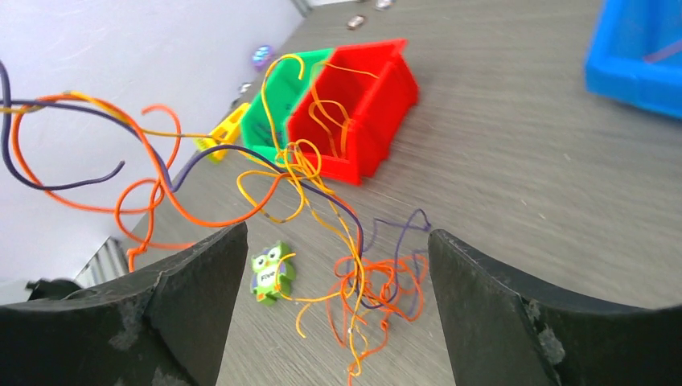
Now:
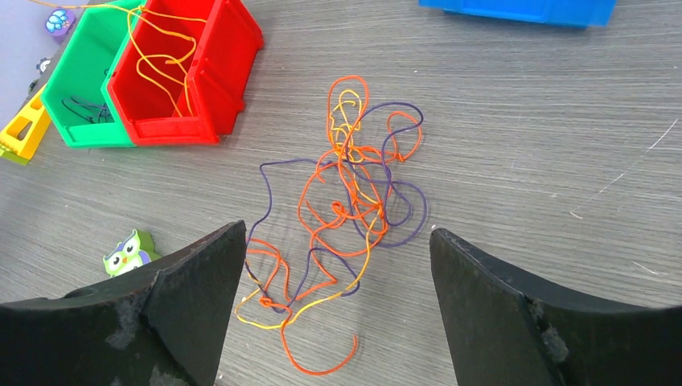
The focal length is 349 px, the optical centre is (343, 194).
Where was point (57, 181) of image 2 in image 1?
[233, 182]
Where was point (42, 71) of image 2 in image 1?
[242, 92]
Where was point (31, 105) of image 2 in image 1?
[230, 119]
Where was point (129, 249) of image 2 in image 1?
[271, 255]
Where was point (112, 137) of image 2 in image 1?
[281, 160]
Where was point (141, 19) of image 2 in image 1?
[323, 70]
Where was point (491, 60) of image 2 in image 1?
[664, 162]
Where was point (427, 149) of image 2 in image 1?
[561, 242]
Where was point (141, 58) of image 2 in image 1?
[315, 102]
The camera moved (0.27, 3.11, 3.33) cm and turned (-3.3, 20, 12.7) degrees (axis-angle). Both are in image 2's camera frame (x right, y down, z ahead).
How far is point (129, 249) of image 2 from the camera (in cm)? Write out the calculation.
Same point in image 1: (271, 255)
Lens distortion: small
Corrected for the turn = (271, 255) rotated by (3.3, -20, -12.7) degrees = (147, 272)
Parallax in y = 272 − 249 = 23 px
Pixels from centre = 272 − 194 = 78 px
Depth = (focal length × move down − pixels from centre × move ahead) / parallax = (349 × 3.11 − 78 × 3.33) / 23 = (1085.39 − 259.74) / 23 = 825.65 / 23 = 35.9 cm
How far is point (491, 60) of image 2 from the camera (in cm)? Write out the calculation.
Same point in image 1: (664, 162)
Lens distortion: small
Corrected for the turn = (664, 162) rotated by (3.3, -20, -12.7) degrees = (478, 105)
Parallax in y = 105 − 60 = 45 px
Pixels from centre = 105 − 194 = -89 px
Depth = (focal length × move down − pixels from centre × move ahead) / parallax = (349 × 3.11 − (-89) × 3.33) / 45 = (1085.39 − (-296.37)) / 45 = 1381.76 / 45 = 30.7 cm
